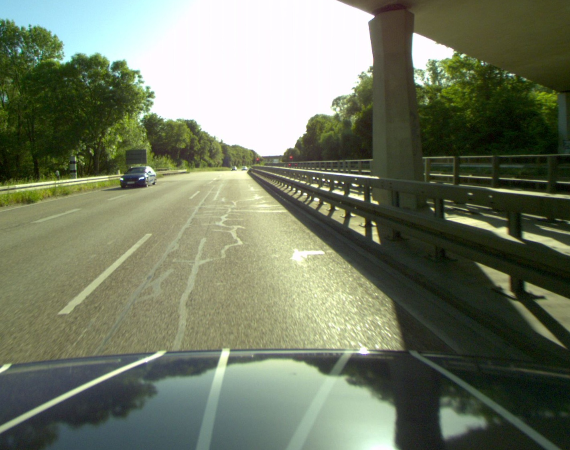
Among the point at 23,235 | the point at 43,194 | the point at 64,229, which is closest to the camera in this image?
the point at 23,235

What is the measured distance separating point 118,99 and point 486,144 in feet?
109

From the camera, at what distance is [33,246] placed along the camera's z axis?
704 cm

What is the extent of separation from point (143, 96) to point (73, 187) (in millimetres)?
14543

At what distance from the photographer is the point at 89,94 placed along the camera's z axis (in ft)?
108

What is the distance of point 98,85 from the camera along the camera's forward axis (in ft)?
99.7

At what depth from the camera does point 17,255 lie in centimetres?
633

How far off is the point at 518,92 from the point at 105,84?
44431mm

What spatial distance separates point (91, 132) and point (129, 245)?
1014 inches

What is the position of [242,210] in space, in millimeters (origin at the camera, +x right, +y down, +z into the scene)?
(-1508, -497, 12014)

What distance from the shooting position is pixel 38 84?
2798 centimetres

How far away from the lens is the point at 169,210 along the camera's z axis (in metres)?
12.2

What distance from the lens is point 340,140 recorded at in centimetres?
7433

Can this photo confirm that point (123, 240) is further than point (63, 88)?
No

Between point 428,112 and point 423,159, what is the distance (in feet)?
103

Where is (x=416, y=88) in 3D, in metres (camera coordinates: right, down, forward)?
(3.17, -3.40, 9.26)

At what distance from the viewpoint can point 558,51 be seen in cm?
1557

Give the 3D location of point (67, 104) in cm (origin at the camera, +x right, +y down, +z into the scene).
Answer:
(-2200, -1192, 3247)

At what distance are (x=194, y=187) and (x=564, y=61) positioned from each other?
64.1ft

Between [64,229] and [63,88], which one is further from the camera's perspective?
[63,88]

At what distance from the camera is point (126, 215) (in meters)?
11.3

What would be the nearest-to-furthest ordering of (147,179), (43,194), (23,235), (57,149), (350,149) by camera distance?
(23,235), (43,194), (147,179), (57,149), (350,149)

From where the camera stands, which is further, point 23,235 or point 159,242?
point 23,235
